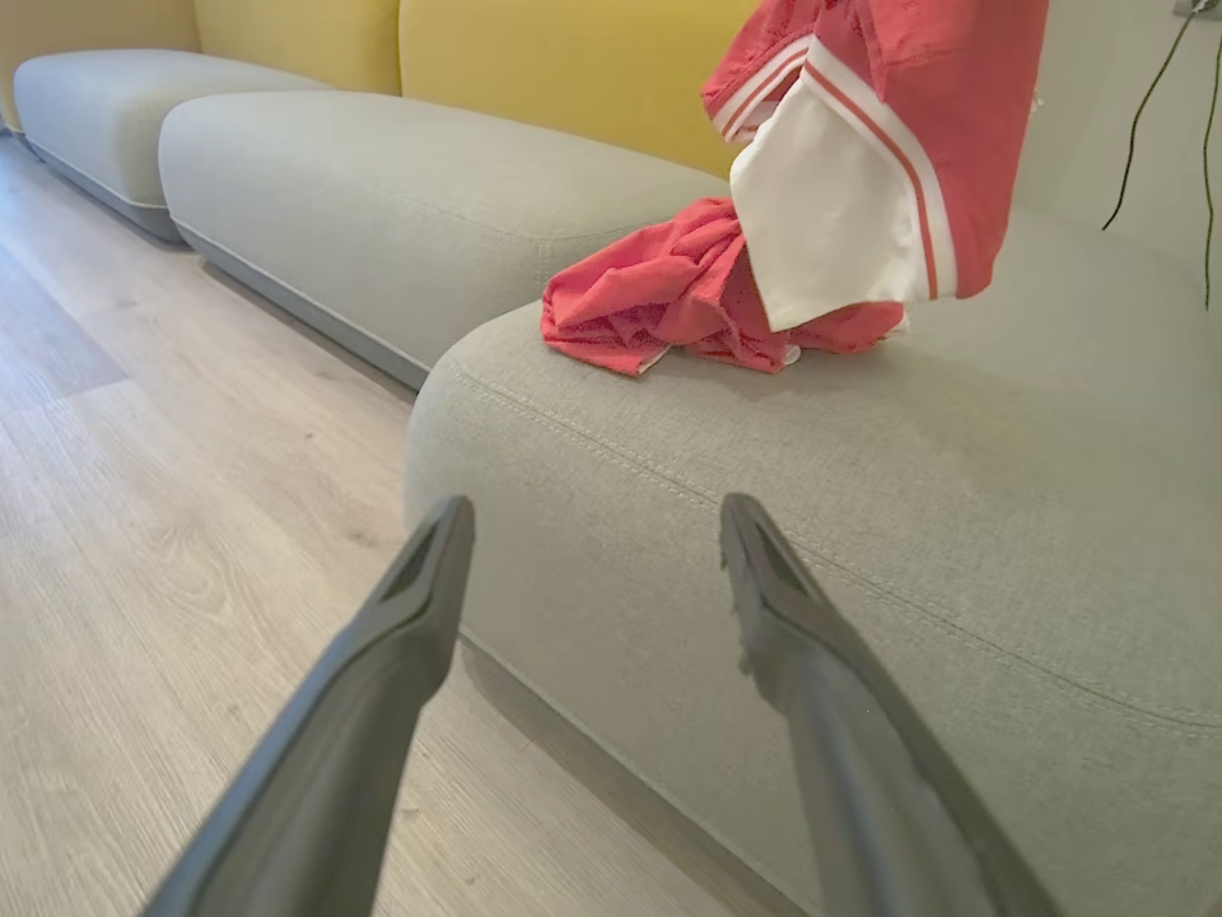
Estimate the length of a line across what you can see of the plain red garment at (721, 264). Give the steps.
Real size ≈ 10.2 cm
Edge pixels: (720, 198), (723, 361)
Size in pixels = √((723 - 720)² + (361 - 198)²) = 163 px
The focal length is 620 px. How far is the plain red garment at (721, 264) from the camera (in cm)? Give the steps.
Distance from the camera = focal length · real size / size in pixels = 620 · 10.2 / 163 = 38.8 cm
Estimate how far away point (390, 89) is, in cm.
162.4
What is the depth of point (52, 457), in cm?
82.2
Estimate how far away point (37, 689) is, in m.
0.55
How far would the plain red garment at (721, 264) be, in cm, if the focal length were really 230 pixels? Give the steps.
Distance from the camera = focal length · real size / size in pixels = 230 · 10.2 / 163 = 14.4 cm
